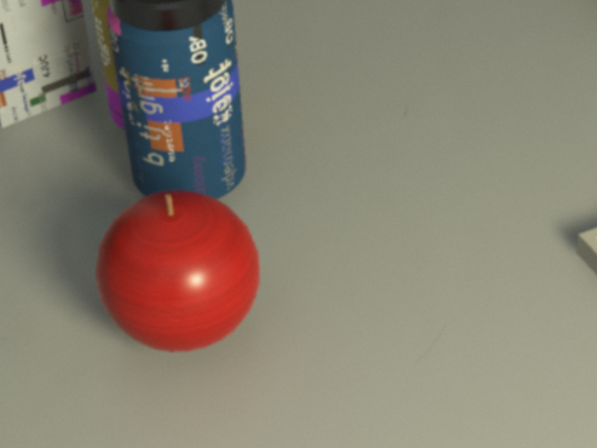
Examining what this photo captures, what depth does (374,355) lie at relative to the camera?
606 millimetres

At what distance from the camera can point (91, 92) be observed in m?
0.771

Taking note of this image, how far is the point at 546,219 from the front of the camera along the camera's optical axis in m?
0.674

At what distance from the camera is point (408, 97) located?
0.757 metres

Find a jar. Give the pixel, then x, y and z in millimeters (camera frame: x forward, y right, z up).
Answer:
(177,70), at (626, -58, 73)

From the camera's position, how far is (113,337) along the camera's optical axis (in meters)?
0.621

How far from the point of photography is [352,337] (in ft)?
2.019

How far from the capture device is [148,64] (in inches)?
24.63

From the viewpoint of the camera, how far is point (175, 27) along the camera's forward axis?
61.4 centimetres

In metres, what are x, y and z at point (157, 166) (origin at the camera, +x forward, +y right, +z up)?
(0.668, -0.072, 0.030)
